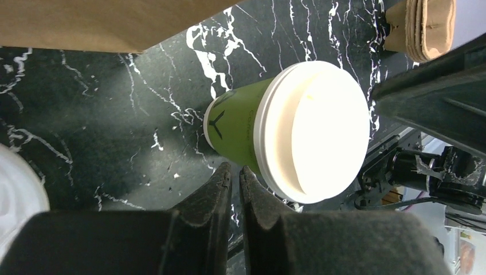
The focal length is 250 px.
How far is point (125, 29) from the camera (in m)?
0.141
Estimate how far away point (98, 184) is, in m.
0.189
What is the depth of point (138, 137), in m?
0.202
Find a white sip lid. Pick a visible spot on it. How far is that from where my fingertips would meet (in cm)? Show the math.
Where the fingertips would meet: at (234, 169), depth ≈ 14.9 cm
White sip lid: at (313, 120), depth ≈ 13.5 cm
Forward = object depth - fingertip depth = 13.5 - 14.9 = -1.4 cm
Right of the fingertips ≈ 4.3 cm
Down from the fingertips ≈ -2.8 cm
Total distance = √(forward² + right² + down²) = √((-1.4)² + 4.3² + (-2.8)²) = 5.3 cm
